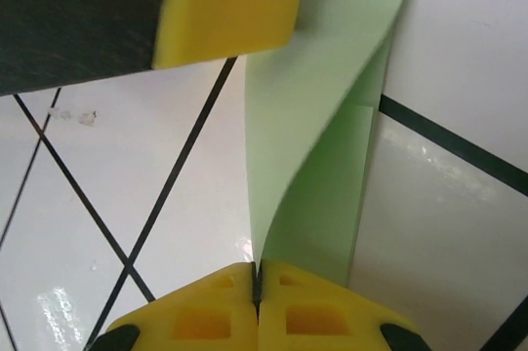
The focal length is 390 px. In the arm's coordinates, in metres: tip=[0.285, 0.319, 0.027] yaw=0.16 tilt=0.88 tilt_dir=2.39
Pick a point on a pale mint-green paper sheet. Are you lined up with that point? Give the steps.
Pale mint-green paper sheet: pixel (309, 123)
Spot straight below the gripper: (293, 275)
Error right in the picture ≈ 0.009 m
Error up in the picture ≈ 0.040 m
Picture right, in the arm's axes = (cos(yaw), sin(yaw)) = (cos(0.16), sin(0.16)) = (0.987, 0.159)
Picture up, in the arm's axes = (-sin(yaw), cos(yaw)) = (-0.159, 0.987)
Move = error right × picture right + error up × picture up = 0.009 × (0.987, 0.159) + 0.040 × (-0.159, 0.987) = (0.003, 0.041) m
Target = tip + move = (0.285, 0.319) + (0.003, 0.041) = (0.288, 0.360) m
Distance to move = √(0.003² + 0.041²) = 0.041 m
Lined up (within 0.02 m)? 0.041 ≥ 0.02, so no
